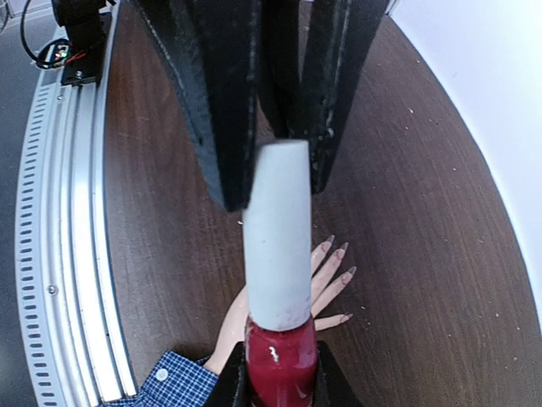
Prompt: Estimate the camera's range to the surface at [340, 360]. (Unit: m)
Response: About 0.294 m.

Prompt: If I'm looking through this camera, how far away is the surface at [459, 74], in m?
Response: About 0.550 m.

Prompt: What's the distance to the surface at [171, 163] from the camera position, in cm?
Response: About 33.8 cm.

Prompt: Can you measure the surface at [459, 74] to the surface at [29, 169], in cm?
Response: About 85.7 cm.

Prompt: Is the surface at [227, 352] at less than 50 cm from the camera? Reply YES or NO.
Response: YES.

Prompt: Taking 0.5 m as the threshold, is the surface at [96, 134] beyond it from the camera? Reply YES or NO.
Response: NO.

